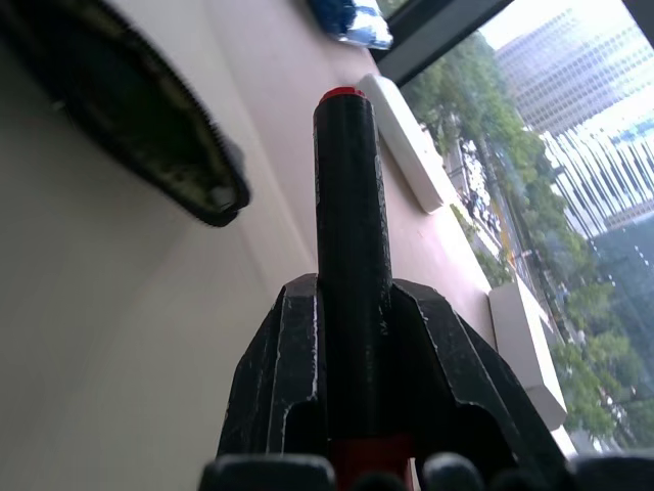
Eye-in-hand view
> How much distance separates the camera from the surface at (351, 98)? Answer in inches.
4.2 in
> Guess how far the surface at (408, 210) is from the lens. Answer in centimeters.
45.0 cm
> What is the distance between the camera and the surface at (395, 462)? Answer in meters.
0.070 m
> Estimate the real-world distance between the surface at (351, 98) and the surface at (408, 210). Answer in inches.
14.0 in
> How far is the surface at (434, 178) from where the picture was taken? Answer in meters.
0.483 m
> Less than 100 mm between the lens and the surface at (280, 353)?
yep
